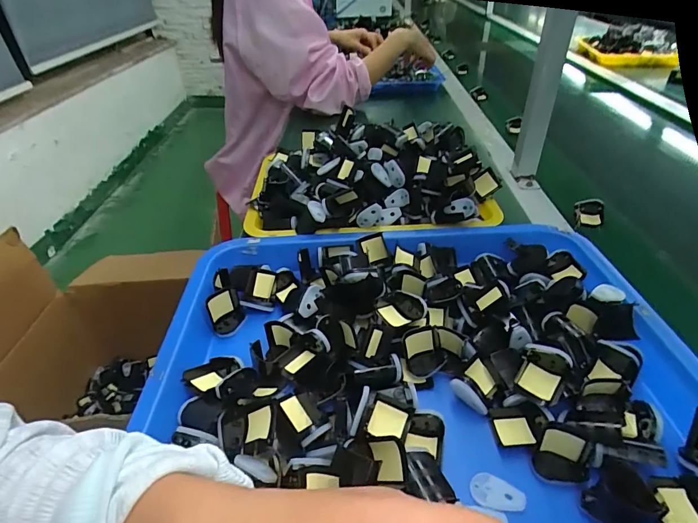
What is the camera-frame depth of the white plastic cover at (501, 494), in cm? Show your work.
Edge pixels: (469, 481), (524, 509)
Real size parallel to the image plane ≈ 4.2 cm
Size in the image = √((524 − 469)² + (509 − 481)²) = 62 px
Focal length ≈ 410 px
Depth = focal length × real size ÷ size in the image = 410 × 4.2 ÷ 62 = 27.8 cm
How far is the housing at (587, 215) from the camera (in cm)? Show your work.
Edge pixels: (573, 213), (604, 213)
Real size parallel to the image plane ≈ 4.3 cm
Size in the image = 604 − 573 = 31 px
Depth = focal length × real size ÷ size in the image = 410 × 4.3 ÷ 31 = 56.9 cm
